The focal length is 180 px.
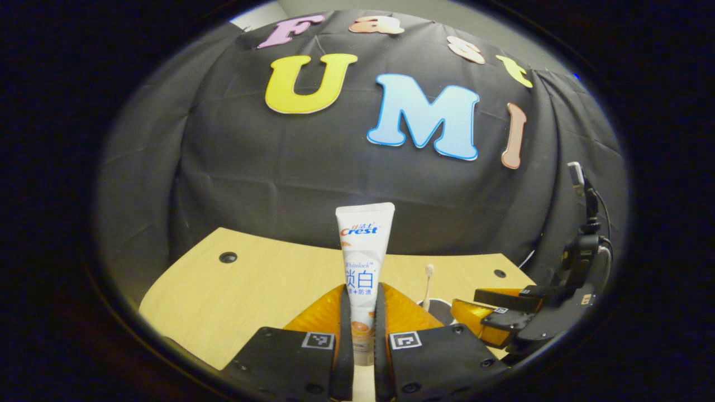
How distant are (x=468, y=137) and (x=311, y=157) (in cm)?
60.4

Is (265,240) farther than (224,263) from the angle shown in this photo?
Yes

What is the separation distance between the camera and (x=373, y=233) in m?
0.108

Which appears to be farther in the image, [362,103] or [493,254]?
[493,254]

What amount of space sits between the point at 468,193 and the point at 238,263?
34.49 inches

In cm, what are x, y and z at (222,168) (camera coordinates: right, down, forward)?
(-58.3, -17.9, 59.3)

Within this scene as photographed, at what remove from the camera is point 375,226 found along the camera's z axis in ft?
0.353

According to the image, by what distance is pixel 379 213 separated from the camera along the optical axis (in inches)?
4.24

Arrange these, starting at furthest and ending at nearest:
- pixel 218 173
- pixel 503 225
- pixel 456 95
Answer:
pixel 503 225 → pixel 218 173 → pixel 456 95

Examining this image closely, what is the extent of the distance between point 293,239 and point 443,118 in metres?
0.787

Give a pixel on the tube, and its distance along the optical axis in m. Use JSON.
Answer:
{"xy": [363, 262], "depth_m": 0.109}

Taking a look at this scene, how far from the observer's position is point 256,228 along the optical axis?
65.2cm

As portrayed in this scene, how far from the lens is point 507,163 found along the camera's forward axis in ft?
1.846

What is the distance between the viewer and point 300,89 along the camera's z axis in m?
0.543

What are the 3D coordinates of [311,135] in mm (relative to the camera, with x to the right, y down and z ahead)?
(-169, -286, 587)

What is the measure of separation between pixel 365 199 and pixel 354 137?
10.09 inches

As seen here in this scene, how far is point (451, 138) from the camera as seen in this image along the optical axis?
558 mm

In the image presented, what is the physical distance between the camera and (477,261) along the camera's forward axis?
0.588m
